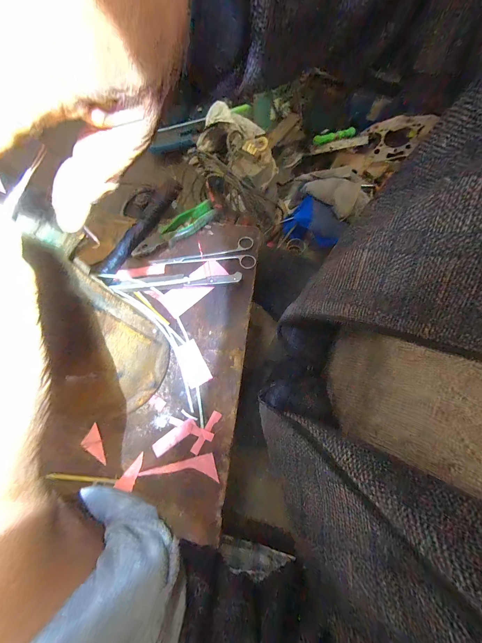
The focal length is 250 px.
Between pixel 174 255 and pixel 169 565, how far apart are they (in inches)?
18.59

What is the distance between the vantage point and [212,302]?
48.5 centimetres

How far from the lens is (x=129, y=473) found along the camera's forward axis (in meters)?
0.396

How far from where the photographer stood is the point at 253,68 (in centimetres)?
15.5

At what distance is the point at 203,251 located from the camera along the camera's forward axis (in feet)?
1.697

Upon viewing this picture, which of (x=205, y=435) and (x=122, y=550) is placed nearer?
(x=122, y=550)

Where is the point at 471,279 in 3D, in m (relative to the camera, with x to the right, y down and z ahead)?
(0.130, -0.024, 0.141)

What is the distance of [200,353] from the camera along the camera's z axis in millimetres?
454

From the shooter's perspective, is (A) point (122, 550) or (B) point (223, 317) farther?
(B) point (223, 317)

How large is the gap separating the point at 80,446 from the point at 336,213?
86.0cm

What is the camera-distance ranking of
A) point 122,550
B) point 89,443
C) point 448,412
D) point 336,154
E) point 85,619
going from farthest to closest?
1. point 336,154
2. point 89,443
3. point 448,412
4. point 122,550
5. point 85,619

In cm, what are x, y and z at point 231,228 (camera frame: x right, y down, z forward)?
(-2.1, -19.6, 52.7)

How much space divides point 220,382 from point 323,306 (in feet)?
0.998

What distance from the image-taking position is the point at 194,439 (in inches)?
16.33

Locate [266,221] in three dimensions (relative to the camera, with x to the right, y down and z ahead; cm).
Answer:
(10.8, -41.8, 104.4)

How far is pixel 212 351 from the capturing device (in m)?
0.456

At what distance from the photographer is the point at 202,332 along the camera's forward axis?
468 mm

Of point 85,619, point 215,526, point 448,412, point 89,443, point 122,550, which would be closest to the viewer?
point 85,619

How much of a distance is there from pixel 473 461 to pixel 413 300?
101mm

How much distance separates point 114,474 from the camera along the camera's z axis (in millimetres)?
402

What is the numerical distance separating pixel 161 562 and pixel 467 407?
0.200 meters

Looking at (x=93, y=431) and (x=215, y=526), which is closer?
(x=215, y=526)

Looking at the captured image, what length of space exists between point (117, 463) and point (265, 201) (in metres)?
0.942
